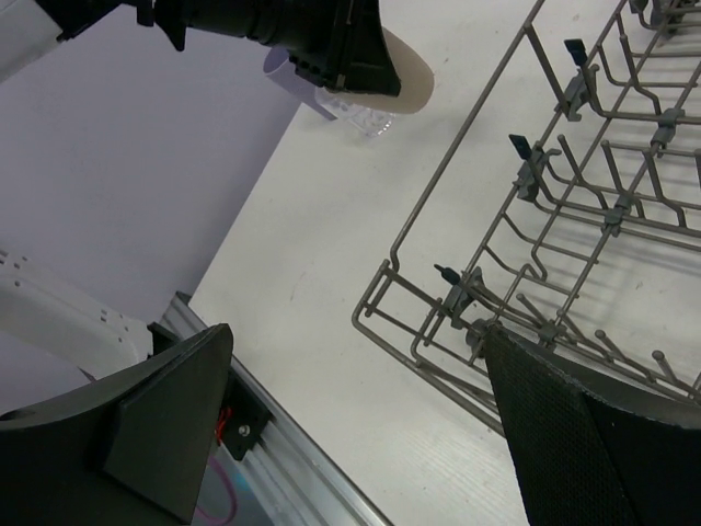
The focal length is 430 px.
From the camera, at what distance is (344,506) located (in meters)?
0.409

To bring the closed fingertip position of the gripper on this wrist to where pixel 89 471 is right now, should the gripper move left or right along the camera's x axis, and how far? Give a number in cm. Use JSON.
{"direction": "left", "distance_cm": 4.7}

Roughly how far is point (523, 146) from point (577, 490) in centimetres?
25.9

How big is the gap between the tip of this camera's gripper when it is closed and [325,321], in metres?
0.383

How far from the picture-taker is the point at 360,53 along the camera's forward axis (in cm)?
34.8

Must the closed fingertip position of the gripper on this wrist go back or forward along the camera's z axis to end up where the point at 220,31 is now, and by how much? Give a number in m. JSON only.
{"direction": "forward", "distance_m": 0.152}

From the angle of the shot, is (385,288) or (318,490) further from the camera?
(318,490)

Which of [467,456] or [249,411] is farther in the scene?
[249,411]

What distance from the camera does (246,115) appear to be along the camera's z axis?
30.98 inches

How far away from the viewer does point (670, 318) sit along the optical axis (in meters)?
0.301

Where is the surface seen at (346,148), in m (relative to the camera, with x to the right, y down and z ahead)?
(-0.019, -0.181, 0.642)

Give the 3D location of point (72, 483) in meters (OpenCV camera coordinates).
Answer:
(-0.048, 0.036, 0.072)

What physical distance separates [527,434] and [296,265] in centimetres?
52.4

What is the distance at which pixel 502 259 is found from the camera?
40.6 centimetres

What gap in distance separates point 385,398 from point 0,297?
0.363 m

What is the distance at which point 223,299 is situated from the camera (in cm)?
70.3

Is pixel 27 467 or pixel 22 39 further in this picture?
pixel 22 39

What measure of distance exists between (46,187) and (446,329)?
61.9cm

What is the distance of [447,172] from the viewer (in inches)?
19.42

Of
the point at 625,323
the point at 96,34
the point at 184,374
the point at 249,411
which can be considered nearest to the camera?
the point at 184,374

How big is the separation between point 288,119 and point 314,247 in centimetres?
36.2

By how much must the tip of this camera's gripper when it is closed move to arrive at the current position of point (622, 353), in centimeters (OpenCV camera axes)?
(19.5, 4.4, 16.5)

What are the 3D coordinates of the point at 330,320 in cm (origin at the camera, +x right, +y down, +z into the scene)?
(-3.5, 6.1, 52.4)

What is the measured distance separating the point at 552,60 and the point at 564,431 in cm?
48.3

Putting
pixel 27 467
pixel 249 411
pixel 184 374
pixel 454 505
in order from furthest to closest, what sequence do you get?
pixel 249 411 > pixel 454 505 > pixel 184 374 > pixel 27 467

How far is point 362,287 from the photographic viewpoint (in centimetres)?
51.0

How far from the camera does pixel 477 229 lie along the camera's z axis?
1.433ft
